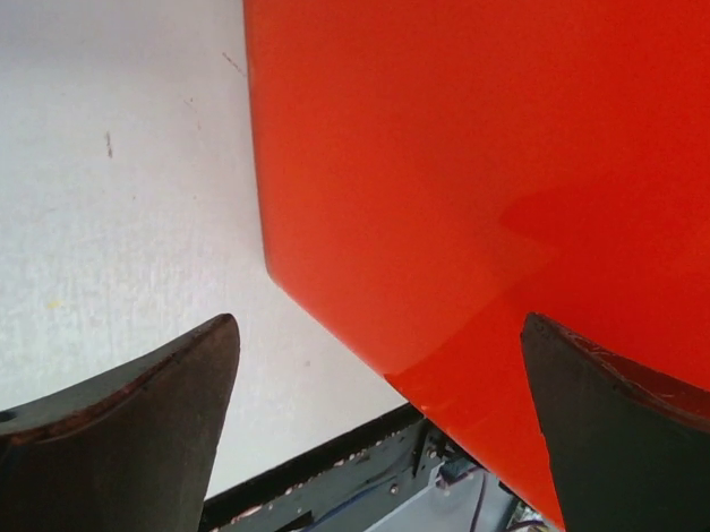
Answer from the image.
- What's the depth to the spot at (366, 198) (cm)? No need to be exact. Leave out the unit.
= 19
- Judging from the image, how far is the spot at (366, 198) from the spot at (216, 279) (cm)? No need to be exact. Leave out the unit.
= 12
- Which is nearer in depth, the spot at (420, 393) or the spot at (668, 134)?
= spot at (668, 134)
- Any idea how far the spot at (668, 134) is from the spot at (343, 198) (cm)? No need to be exact. Leave out the unit.
= 12
- Tell me how far it is between the spot at (584, 219) and the spot at (617, 243). (in cm) No need to be exact. Leave out the unit.
= 1
- Tell me if the spot at (617, 243) is beyond 7.3 cm from the camera.
= yes
